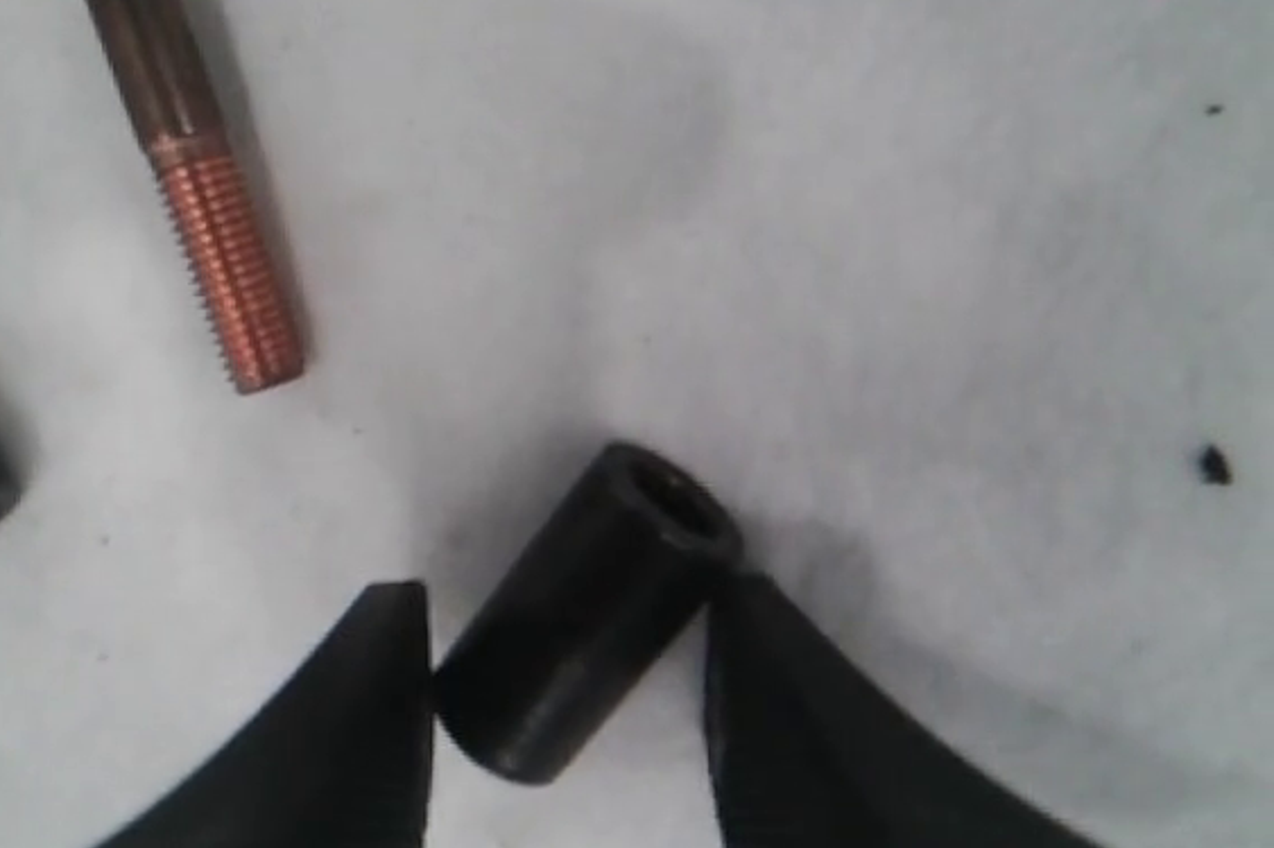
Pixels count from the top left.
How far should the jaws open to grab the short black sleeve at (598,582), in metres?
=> 0.017
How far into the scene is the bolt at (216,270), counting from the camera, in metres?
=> 0.124
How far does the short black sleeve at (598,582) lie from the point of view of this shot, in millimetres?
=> 112
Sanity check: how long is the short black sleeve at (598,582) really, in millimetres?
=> 37
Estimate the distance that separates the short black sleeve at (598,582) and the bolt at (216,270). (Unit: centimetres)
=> 5.4
